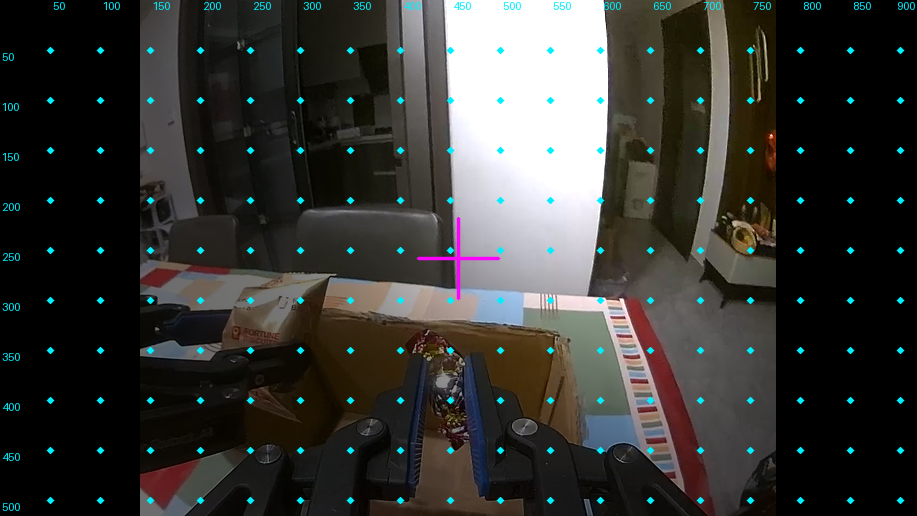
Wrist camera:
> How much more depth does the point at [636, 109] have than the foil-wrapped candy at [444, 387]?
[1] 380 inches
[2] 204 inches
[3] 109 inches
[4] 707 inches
[3] 109 inches
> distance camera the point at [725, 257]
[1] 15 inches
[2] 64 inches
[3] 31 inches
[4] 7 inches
[2] 64 inches
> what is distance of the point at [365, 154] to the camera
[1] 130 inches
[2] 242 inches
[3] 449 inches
[1] 130 inches
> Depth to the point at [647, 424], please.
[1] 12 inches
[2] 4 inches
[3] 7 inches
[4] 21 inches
[1] 12 inches
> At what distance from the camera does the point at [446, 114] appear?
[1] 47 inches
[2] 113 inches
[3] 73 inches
[1] 47 inches
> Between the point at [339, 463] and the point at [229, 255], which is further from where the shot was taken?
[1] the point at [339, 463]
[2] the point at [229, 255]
[2] the point at [229, 255]
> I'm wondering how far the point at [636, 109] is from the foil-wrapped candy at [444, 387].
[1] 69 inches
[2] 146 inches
[2] 146 inches
